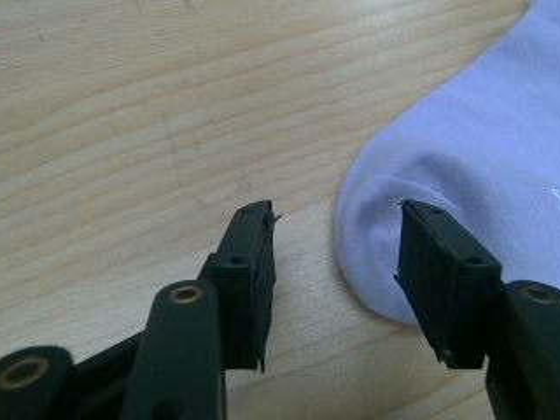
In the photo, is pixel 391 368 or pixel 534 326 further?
pixel 391 368

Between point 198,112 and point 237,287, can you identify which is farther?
point 198,112

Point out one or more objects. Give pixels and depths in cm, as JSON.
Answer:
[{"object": "pale lilac sock", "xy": [529, 147], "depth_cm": 13.5}]

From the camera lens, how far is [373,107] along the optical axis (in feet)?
0.47

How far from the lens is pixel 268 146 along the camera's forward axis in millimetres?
140

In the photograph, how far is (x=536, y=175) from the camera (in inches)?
5.15

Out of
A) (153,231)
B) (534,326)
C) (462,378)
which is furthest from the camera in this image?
(153,231)

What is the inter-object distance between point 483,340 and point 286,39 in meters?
0.14

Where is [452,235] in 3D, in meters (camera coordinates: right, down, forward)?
(0.036, 0.005, 0.077)

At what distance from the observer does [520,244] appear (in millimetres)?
118

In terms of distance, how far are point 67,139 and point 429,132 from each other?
13.4cm

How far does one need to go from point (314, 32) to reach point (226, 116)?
0.06 meters

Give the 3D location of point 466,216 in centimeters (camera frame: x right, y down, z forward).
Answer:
(5.7, 0.2, 11.4)

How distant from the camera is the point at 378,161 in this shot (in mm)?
128

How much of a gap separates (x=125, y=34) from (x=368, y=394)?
6.53 inches

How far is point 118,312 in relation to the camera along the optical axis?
119mm

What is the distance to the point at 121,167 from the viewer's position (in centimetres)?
13.8

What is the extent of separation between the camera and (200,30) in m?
0.16
